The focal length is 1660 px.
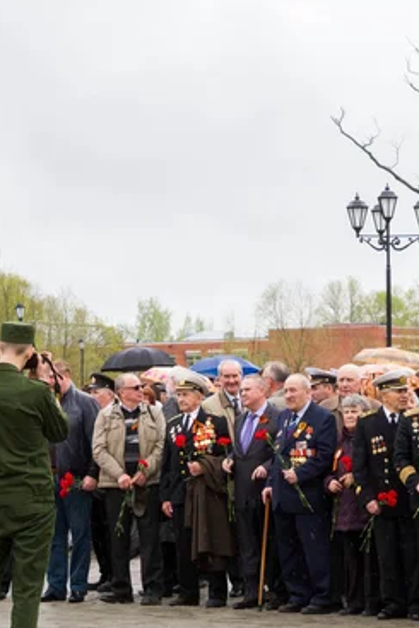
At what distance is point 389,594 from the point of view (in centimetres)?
1469

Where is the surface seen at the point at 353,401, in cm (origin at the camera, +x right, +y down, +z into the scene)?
(132, 80, 1539)

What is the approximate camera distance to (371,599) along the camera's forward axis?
15.0 meters

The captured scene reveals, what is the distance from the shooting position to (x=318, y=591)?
15268 millimetres

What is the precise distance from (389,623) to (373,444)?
1.57 metres

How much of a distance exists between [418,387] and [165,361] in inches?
476

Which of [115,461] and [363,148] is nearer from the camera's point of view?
[115,461]

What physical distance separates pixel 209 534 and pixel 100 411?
5.87ft

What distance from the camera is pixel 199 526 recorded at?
51.1 ft

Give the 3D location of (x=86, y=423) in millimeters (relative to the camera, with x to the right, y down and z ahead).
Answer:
(-1234, 1095, 16677)

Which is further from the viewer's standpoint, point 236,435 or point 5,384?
point 236,435

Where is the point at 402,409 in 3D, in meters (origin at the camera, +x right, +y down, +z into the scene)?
(1.71, 0.85, 14.79)

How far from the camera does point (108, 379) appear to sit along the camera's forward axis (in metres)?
17.9

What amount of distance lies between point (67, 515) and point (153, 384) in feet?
11.2

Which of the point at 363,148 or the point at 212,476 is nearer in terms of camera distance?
the point at 212,476

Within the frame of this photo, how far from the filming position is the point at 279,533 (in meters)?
15.4

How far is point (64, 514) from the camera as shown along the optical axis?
16528mm

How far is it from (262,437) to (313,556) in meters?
1.22

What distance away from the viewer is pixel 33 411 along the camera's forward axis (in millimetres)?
9505

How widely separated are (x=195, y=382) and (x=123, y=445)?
3.12 ft

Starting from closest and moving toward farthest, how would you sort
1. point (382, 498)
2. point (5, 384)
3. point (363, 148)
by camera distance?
point (5, 384), point (382, 498), point (363, 148)

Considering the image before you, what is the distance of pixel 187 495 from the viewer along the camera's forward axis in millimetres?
15770

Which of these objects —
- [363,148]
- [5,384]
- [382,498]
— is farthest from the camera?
[363,148]
